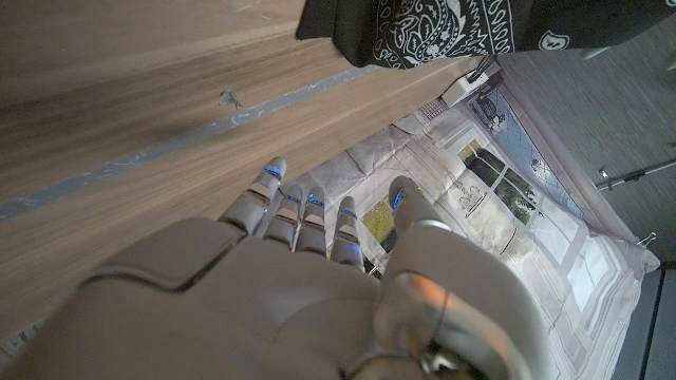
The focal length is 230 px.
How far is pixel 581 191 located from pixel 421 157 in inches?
26.28

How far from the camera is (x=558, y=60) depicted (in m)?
1.447

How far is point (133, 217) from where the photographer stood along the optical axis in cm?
25.2

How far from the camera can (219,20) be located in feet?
0.461

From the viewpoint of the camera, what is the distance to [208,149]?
234mm

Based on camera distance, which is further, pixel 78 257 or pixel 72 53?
pixel 78 257

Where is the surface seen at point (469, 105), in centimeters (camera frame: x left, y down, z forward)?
(-43.9, -29.8, 81.0)

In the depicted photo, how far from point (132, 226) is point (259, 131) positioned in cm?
17.2

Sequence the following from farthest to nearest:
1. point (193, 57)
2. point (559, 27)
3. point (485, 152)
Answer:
point (485, 152) > point (559, 27) > point (193, 57)

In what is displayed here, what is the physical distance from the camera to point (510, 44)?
7.95 inches

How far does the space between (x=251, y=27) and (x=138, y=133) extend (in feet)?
0.350

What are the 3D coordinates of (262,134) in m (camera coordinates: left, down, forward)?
(0.093, -0.069, 0.274)

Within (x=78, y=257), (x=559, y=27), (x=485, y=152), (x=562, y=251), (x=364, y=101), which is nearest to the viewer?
(x=559, y=27)

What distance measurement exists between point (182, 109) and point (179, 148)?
0.045 m

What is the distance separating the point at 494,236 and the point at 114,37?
26.55 inches

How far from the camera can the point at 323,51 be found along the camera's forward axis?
0.220m

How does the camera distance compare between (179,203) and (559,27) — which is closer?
(559,27)

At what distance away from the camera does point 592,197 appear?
82.3cm

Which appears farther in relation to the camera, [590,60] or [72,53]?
[590,60]

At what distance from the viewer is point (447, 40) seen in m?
0.200

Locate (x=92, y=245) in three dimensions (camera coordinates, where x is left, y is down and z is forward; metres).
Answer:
(0.260, 0.045, 0.245)

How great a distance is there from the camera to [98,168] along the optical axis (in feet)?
0.566

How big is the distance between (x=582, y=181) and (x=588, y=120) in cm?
100.6
